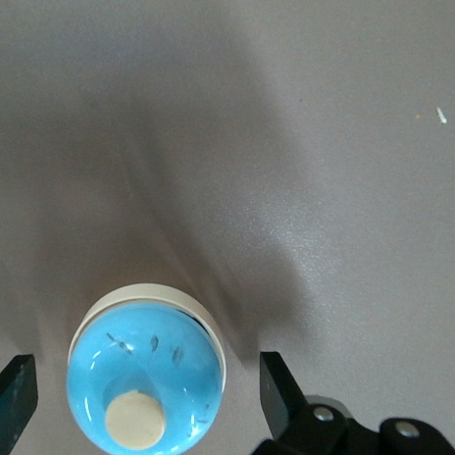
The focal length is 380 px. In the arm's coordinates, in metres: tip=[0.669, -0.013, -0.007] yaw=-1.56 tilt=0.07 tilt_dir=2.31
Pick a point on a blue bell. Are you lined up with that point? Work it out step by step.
Blue bell: pixel (147, 375)
Spot straight below the gripper: (147, 359)
Error right in the picture ~ 0.004 m
Error up in the picture ~ 0.017 m, ignoring height (the point only appears below the landing spot because of the viewpoint)
Picture right, in the arm's axes = (cos(yaw), sin(yaw)) = (cos(-1.56), sin(-1.56)) = (0.011, -1.000)
Picture up, in the arm's axes = (-sin(yaw), cos(yaw)) = (1.000, 0.011)
Move = error right * picture right + error up * picture up = 0.004 * (0.011, -1.000) + 0.017 * (1.000, 0.011) = (0.017, -0.004) m
Goal = tip + move = (0.669, -0.013) + (0.017, -0.004) = (0.686, -0.017) m
Distance to move = sqrt(0.017**2 + (-0.004)**2) = 0.017 m
Lined up (within 0.02 m)? 0.017 < 0.02, so yes
